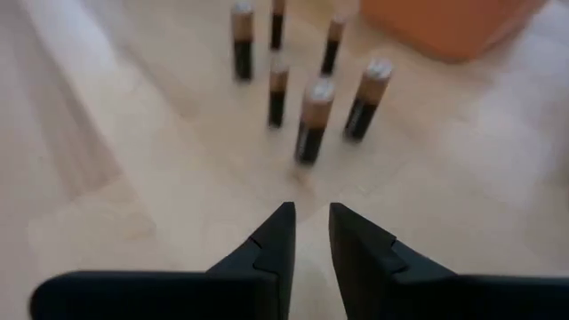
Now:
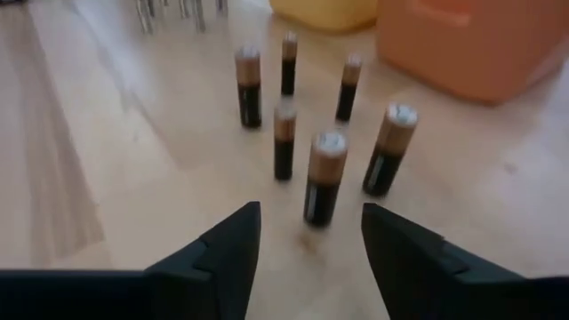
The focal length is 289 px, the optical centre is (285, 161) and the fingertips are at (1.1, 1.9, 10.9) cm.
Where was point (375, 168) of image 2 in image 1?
[355, 115]
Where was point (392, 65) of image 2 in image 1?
[373, 21]
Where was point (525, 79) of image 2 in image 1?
[486, 39]
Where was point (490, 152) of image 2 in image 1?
[453, 104]
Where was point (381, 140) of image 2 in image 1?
[361, 91]
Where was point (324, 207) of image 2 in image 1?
[312, 147]
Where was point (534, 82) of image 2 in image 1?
[495, 42]
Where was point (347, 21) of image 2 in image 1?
out of view
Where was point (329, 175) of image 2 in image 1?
[318, 119]
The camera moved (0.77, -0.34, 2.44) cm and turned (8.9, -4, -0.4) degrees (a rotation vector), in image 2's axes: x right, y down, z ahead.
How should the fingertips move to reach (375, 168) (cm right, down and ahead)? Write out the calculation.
Same point in image 1: (355, 115)
Lens distortion: small
Corrected for the turn = (355, 115) rotated by (-8.9, 4, 0.4) degrees = (376, 160)
Parallax in y = 160 - 168 = -8 px, too small to triangulate
Estimated depth: about 13.8 cm
Right of the camera = (x - centre x) * depth / focal length = (375 - 285) * 13.8 / 289 = 4.3 cm
Down from the camera = (y - centre y) * depth / focal length = (168 - 161) * 13.8 / 289 = 0.3 cm
Offset = (right, down, depth) - fingertips = (4.3, 0.3, 13.8) - (1.1, 1.9, 10.9) = (3.2, -1.6, 2.9) cm
Would the fingertips close on that exact spot? no
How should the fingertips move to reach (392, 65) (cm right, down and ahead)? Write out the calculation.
Same point in image 1: (373, 21)
Lens distortion: small
Corrected for the turn = (373, 21) rotated by (-8.9, 4, 0.4) degrees = (390, 71)
Parallax in y = 71 - 65 = 6 px, too small to triangulate
Estimated depth: about 24.4 cm
Right of the camera = (x - centre x) * depth / focal length = (392 - 285) * 24.4 / 289 = 9.0 cm
Down from the camera = (y - centre y) * depth / focal length = (65 - 161) * 24.4 / 289 = -8.1 cm
Offset = (right, down, depth) - fingertips = (9.0, -8.1, 24.4) - (1.1, 1.9, 10.9) = (7.9, -10.0, 13.5) cm
Would the fingertips close on that exact spot? no
